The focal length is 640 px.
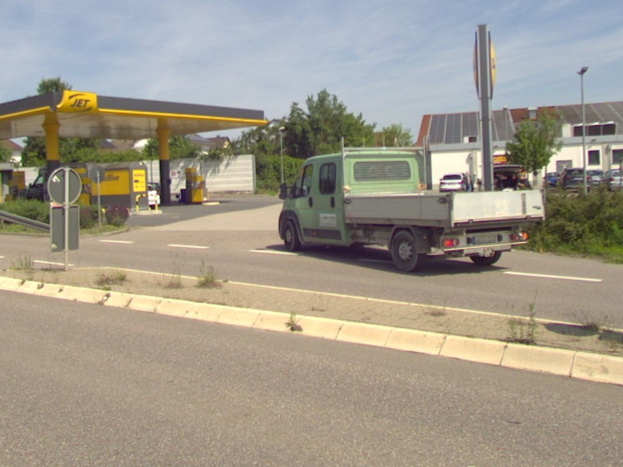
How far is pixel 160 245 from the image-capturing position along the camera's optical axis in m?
17.1

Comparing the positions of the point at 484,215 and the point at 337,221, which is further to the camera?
the point at 337,221

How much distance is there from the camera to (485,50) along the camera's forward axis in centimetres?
1911

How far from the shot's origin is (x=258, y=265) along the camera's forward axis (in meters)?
12.5

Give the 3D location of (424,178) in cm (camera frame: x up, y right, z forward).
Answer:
(112, 230, 1332)

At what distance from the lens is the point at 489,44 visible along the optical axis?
19275 mm

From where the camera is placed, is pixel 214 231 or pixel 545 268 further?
pixel 214 231

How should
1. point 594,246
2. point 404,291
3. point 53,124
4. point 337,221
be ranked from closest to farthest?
point 404,291, point 337,221, point 594,246, point 53,124

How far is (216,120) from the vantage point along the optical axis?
125 feet

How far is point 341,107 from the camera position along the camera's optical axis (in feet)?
260

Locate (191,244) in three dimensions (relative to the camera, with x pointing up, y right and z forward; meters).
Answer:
(-0.28, -3.36, 17.52)

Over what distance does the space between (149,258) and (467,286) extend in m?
7.37

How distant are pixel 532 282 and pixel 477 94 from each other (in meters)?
10.7

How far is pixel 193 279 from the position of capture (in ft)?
31.6

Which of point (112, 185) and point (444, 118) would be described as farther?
point (444, 118)

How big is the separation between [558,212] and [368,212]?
315 centimetres

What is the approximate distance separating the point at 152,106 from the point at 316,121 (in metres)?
34.4

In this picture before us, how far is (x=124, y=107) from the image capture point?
107 ft

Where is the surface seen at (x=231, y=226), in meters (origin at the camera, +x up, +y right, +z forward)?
(0.29, -3.14, 24.61)

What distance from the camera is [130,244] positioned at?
17.7 metres

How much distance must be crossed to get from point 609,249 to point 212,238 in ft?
34.6

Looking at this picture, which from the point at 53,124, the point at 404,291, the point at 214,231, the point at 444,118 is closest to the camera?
the point at 404,291

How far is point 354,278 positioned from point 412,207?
155 centimetres
